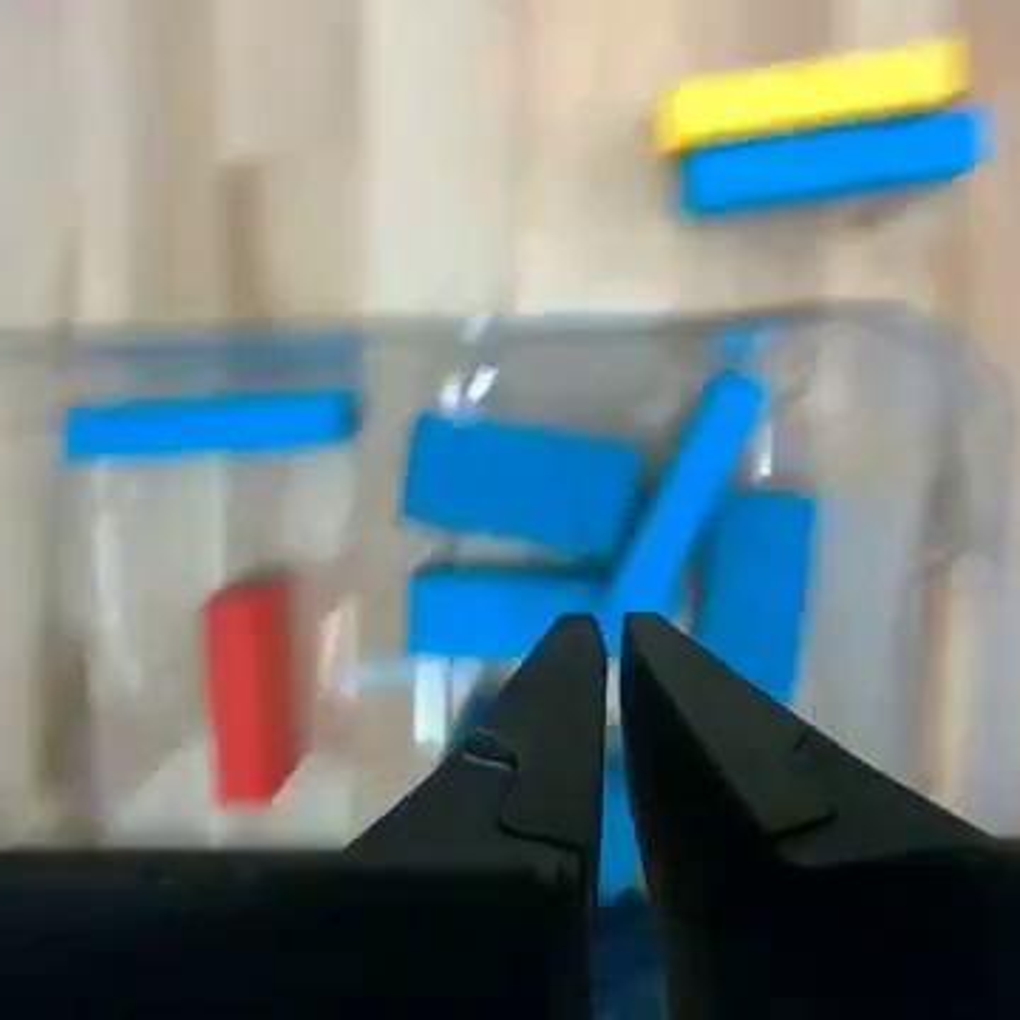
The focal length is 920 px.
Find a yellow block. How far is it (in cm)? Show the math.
Location: (814, 94)
Opposite edges: (655, 121), (967, 64)
Size in the image = √((967 − 655)² + (121 − 64)²) = 317 px
Physical size ≈ 8.0 cm
Distance = focal length × physical size ÷ size in the image = 920 × 8.0 ÷ 317 = 23.2 cm
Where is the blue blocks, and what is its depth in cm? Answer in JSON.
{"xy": [587, 553], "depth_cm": 25.0}
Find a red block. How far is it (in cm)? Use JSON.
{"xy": [247, 689], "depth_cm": 25.4}
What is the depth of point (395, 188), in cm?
26.6
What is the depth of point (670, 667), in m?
0.089
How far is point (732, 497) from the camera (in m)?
0.254
